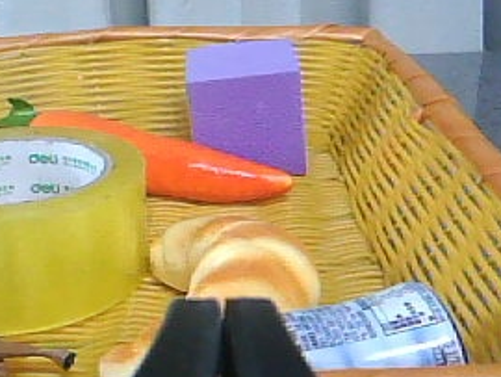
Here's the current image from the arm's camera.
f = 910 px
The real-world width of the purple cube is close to 2.3 inches.
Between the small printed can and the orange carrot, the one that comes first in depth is the small printed can.
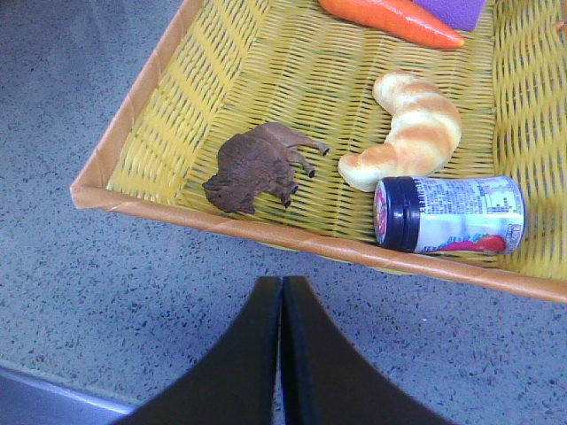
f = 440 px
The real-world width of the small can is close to 1.7 inches.
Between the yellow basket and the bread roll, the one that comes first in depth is the bread roll.
